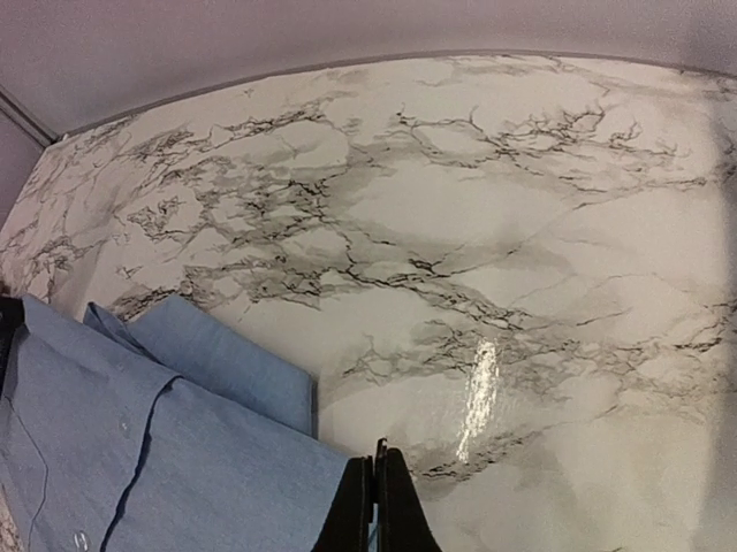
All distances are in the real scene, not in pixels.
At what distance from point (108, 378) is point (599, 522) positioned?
0.869 ft

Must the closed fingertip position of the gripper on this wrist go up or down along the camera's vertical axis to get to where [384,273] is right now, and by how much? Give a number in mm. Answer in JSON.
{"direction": "up", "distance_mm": 52}

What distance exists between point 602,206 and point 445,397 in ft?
0.452

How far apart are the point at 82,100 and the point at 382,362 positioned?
582mm

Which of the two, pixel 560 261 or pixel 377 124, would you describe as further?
pixel 377 124

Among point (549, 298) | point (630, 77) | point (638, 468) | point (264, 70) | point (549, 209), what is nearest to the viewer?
point (638, 468)

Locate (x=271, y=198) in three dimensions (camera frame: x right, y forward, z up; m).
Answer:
(-0.062, 0.272, 0.053)

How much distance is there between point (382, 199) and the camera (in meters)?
0.241

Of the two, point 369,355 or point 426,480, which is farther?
point 369,355

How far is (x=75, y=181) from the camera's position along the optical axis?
16.11 inches

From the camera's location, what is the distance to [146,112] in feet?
1.356

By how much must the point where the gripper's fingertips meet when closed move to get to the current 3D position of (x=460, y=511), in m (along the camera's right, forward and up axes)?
(0.045, 0.060, -0.056)

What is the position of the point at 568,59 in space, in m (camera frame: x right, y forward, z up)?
(0.164, 0.250, 0.167)

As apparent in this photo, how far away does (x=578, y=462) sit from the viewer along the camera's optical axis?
0.146m

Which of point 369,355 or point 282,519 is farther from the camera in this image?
point 369,355

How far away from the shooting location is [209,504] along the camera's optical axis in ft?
0.523

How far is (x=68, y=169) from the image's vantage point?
0.437 meters

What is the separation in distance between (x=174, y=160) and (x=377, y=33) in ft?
0.720

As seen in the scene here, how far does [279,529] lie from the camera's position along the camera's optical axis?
0.147 m

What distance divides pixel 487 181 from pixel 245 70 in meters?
0.293

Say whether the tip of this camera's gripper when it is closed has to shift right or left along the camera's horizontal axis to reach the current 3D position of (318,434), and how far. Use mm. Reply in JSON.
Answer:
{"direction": "left", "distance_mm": 22}

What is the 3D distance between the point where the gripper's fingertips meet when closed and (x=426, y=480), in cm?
8.9

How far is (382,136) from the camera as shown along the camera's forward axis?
26.6 centimetres

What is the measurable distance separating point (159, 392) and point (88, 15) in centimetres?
43.2

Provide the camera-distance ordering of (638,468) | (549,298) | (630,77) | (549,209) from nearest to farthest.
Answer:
(638,468) < (549,298) < (549,209) < (630,77)

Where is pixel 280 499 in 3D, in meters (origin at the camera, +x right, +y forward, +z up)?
(-0.034, 0.153, -0.099)

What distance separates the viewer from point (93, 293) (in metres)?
0.297
